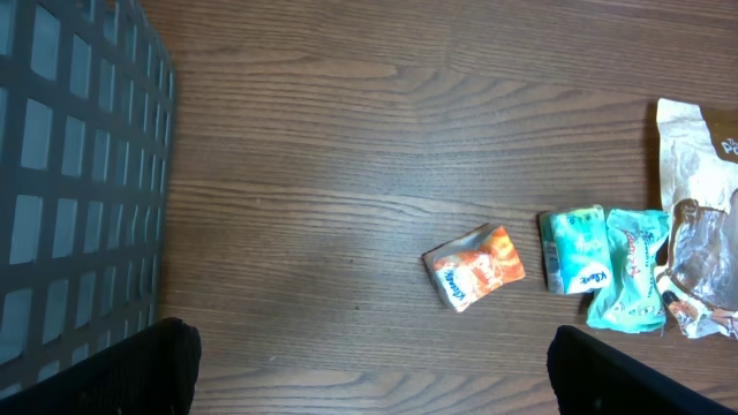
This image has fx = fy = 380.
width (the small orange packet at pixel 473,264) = 76 millimeters
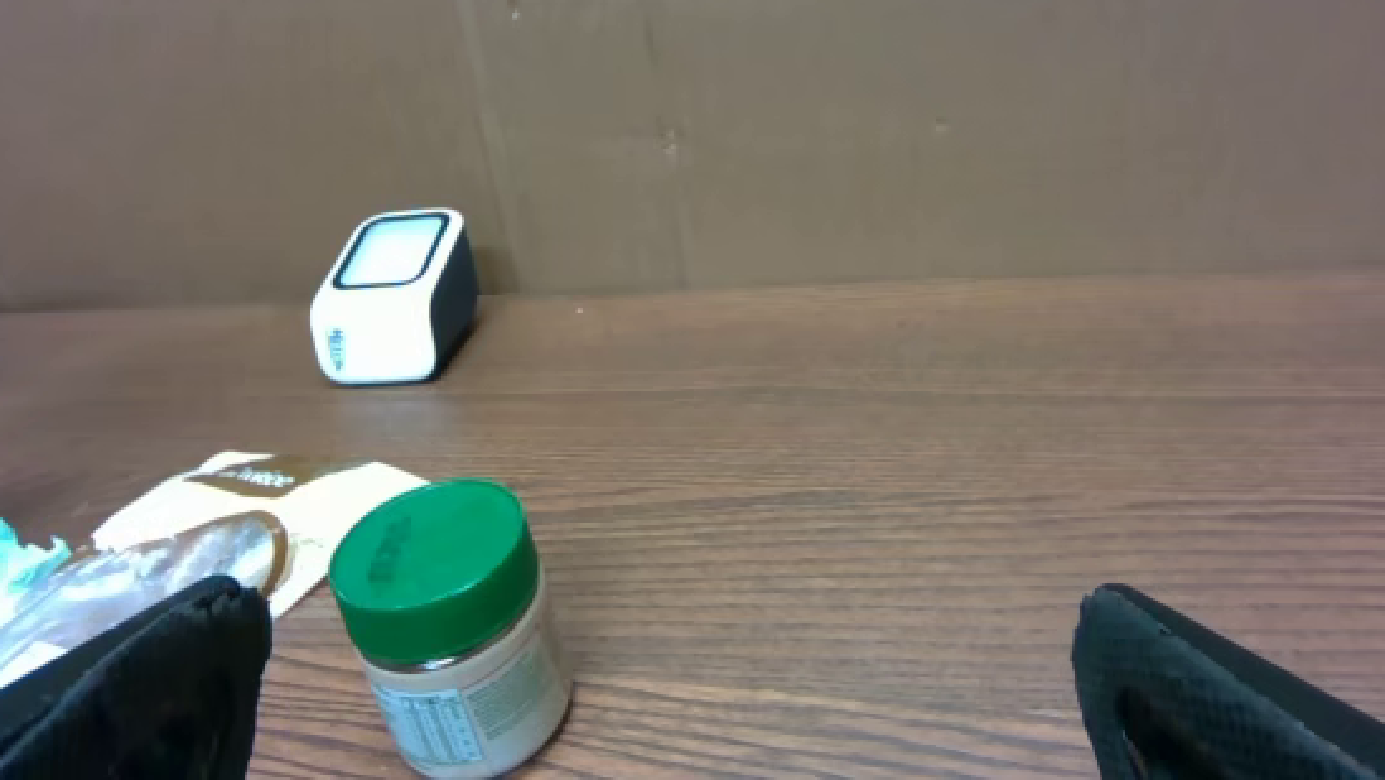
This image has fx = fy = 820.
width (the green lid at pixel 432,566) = 61 millimeters
